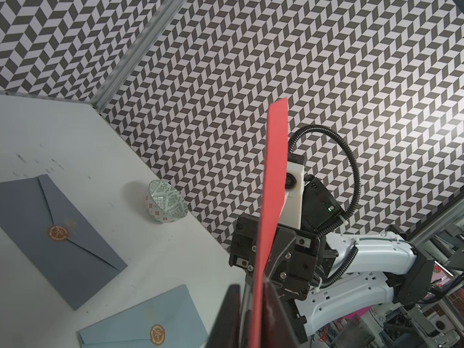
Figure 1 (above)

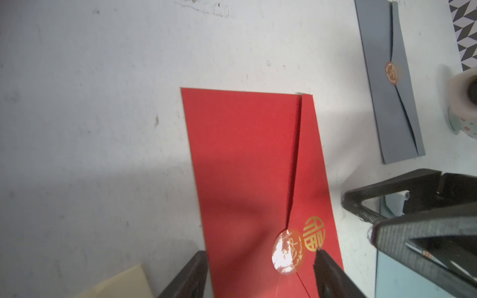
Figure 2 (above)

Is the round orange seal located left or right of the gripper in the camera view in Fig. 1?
left
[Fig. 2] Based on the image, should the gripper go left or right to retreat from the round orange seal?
left
